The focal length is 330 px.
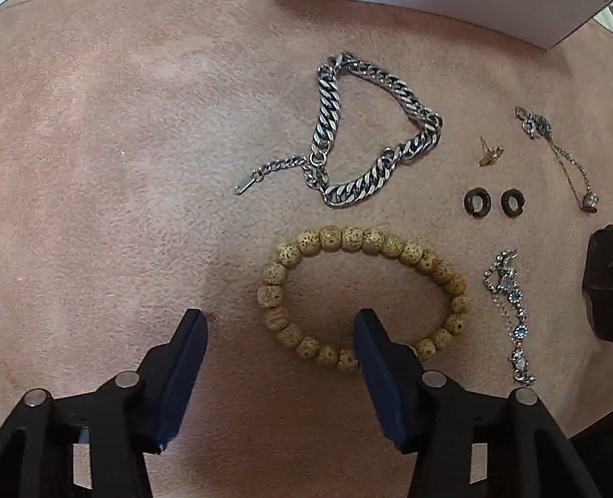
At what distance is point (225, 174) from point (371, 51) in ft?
0.293

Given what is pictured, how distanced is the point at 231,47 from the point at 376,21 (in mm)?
73

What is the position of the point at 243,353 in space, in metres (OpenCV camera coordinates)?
(-0.025, 0.043, 0.128)

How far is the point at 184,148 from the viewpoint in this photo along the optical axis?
12.5 centimetres

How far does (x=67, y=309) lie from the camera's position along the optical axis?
12.1 cm

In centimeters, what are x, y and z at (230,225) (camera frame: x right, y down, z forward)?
(-3.0, -0.9, 12.7)

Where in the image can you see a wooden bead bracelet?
(363, 295)

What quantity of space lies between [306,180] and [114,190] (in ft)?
0.272

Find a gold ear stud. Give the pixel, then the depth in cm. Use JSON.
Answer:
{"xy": [488, 155], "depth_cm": 13.5}

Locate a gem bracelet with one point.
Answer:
[510,316]

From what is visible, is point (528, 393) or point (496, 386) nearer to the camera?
point (528, 393)

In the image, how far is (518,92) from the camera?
0.138 m

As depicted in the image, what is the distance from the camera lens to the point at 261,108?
128 millimetres

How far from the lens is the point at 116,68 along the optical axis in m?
0.122

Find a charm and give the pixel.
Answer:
[561,155]

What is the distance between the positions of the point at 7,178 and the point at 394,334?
208 millimetres

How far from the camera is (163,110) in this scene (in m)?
0.125

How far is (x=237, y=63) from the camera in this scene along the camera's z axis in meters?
0.127

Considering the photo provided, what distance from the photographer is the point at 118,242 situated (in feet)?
0.404

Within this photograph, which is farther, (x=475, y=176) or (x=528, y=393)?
(x=475, y=176)

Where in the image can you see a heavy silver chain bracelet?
(363,134)
